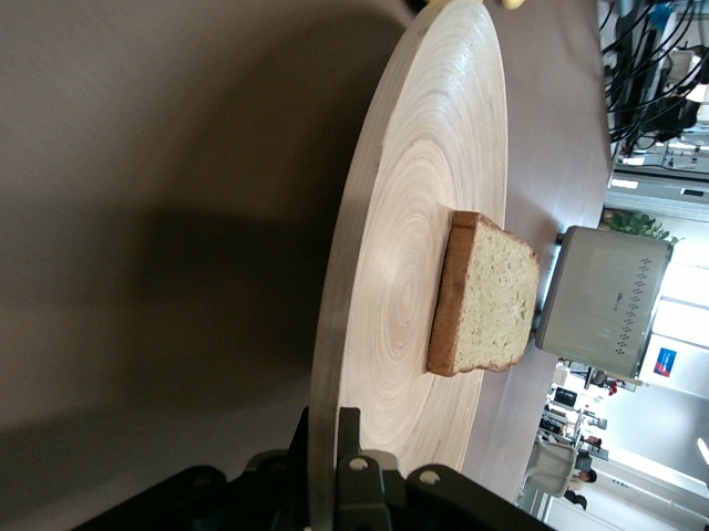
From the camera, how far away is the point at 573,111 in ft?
2.122

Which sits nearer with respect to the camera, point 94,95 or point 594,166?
point 94,95

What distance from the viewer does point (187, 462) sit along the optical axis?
168 millimetres

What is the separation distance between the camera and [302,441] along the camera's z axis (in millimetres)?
135

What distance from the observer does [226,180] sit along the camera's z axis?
0.152 metres

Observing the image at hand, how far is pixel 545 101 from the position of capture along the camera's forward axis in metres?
0.494

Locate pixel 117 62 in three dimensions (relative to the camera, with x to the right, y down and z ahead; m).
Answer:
(-0.064, -0.056, 0.114)

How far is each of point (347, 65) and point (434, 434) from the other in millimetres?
244

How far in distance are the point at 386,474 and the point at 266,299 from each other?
0.296ft

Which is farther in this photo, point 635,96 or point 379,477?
point 635,96

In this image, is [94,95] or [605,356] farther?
[605,356]

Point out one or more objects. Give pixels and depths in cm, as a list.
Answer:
- plate [410,266]: 23.2 cm
- bread [482,298]: 29.5 cm

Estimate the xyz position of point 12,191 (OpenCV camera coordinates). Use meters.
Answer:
(-0.083, -0.019, 0.102)

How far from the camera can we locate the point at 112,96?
11.5 centimetres

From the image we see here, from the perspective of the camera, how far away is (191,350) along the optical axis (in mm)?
157

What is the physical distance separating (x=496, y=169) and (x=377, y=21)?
0.146 meters

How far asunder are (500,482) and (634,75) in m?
0.957

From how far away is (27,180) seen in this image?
104 millimetres
